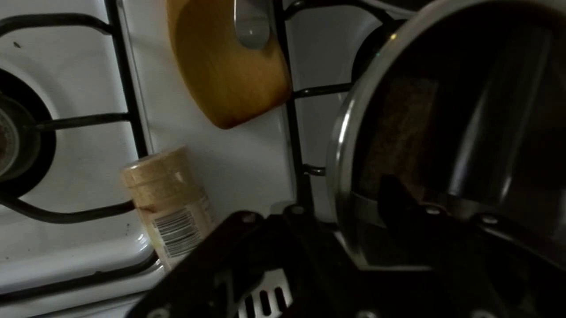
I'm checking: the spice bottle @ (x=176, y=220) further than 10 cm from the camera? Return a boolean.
True

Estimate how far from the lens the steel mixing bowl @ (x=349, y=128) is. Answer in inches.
5.2 in

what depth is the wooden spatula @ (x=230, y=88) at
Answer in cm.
22.4 cm

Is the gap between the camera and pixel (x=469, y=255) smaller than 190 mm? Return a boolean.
True

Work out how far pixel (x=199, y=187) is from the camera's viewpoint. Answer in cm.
20.8 cm

